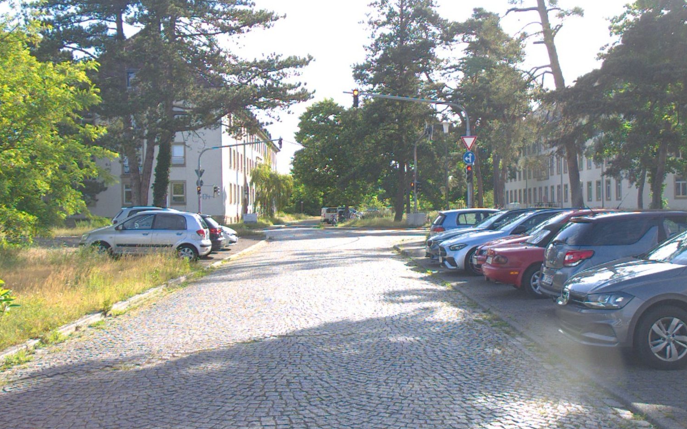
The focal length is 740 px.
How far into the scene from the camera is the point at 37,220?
785 inches

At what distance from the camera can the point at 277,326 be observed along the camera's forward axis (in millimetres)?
9776

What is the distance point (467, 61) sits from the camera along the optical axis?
199 feet

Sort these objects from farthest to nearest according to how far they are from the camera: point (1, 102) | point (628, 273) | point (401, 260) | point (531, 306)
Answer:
point (401, 260), point (1, 102), point (531, 306), point (628, 273)

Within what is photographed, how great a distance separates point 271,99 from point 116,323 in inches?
1290

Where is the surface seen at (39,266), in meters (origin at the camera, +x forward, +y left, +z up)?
(19.18, 7.73, -1.26)

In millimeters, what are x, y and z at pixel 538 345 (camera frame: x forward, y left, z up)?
(8770, -2312, -1477)

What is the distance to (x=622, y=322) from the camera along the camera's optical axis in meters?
7.27

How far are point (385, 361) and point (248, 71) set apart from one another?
38490 millimetres

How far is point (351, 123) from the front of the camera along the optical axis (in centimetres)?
7854

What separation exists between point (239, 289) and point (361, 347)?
6.77 m

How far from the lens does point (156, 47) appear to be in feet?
127

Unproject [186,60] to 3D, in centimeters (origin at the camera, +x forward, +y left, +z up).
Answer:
(4051, 851, 800)

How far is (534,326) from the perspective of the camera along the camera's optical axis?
32.6ft

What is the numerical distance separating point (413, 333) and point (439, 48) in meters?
55.0

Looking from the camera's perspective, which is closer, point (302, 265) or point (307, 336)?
point (307, 336)

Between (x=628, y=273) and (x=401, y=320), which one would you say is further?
(x=401, y=320)

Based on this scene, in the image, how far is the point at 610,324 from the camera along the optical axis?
7.39 m

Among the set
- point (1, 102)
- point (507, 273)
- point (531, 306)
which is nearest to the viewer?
point (531, 306)

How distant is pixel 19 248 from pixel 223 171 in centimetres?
5049

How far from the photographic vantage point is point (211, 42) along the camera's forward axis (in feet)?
144

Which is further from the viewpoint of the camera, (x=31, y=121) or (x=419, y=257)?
(x=419, y=257)

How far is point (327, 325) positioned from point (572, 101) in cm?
1561
